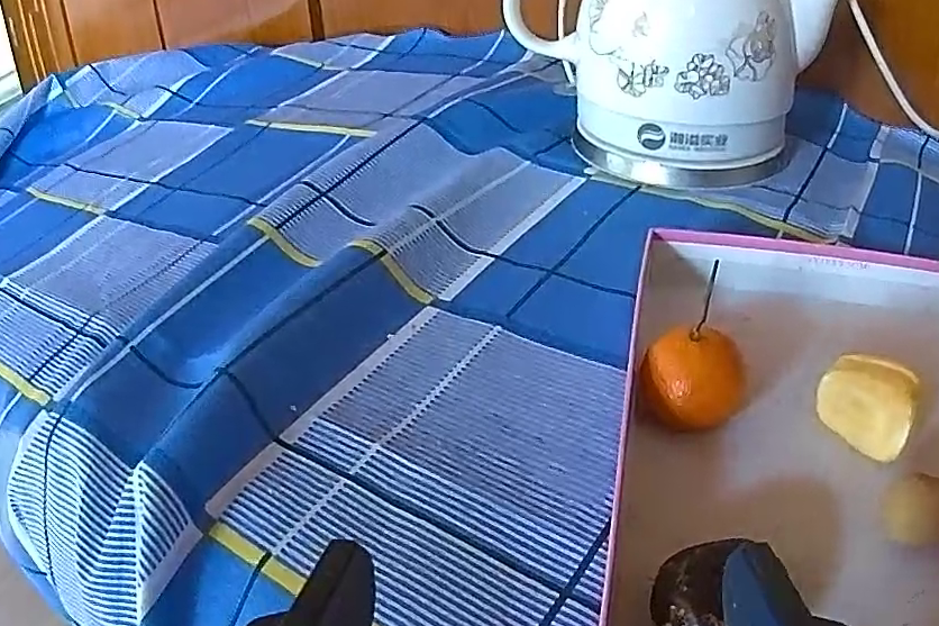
Operator: Looking from the camera, should the label 'the dark round fruit at 685,593 is on the right of the pale yellow fruit wedge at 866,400' be rejected?
Robot: yes
Operator: Sorting the image centre and the dark round fruit at 685,593 by x descending, which comes first, the centre or the object?
Robot: the object
Operator: If you edit the photo so the pale yellow fruit wedge and the orange at 692,374 trade places, would the pale yellow fruit wedge then be on the left or right of the orange at 692,374?
Robot: left
